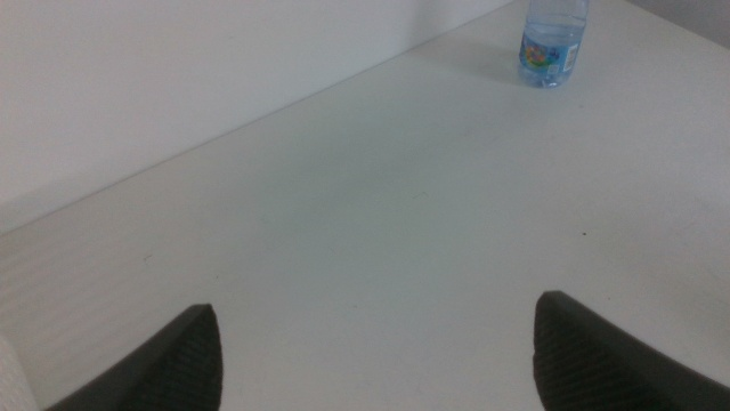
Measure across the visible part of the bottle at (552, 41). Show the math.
Real span ≈ 6.2 cm
Opposite edges: (523, 35), (578, 47)
Span in pixels = √((578 - 523)² + (47 - 35)²) = 56 px
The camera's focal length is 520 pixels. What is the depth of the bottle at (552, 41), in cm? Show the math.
Depth = focal length · real span / span in pixels = 520 · 6.2 / 56 = 57.6 cm
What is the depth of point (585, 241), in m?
0.473
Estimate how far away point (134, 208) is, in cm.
55.2
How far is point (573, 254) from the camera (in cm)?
46.6
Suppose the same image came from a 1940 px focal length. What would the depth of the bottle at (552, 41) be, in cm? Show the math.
Depth = focal length · real span / span in pixels = 1940 · 6.2 / 56 = 214.8 cm
